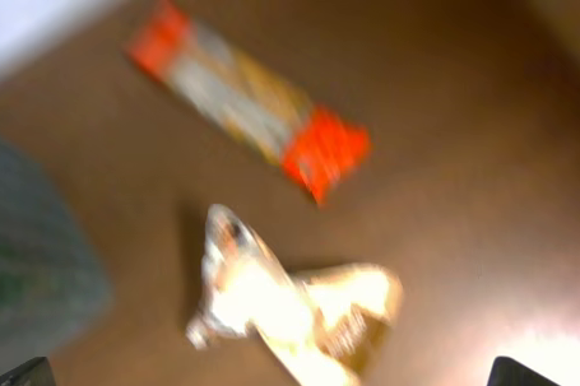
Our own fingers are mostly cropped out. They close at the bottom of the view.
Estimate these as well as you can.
Find: distance between gripper tips and the snack bag at <292, 306>.
1) 0.323 m
2) 0.194 m
1
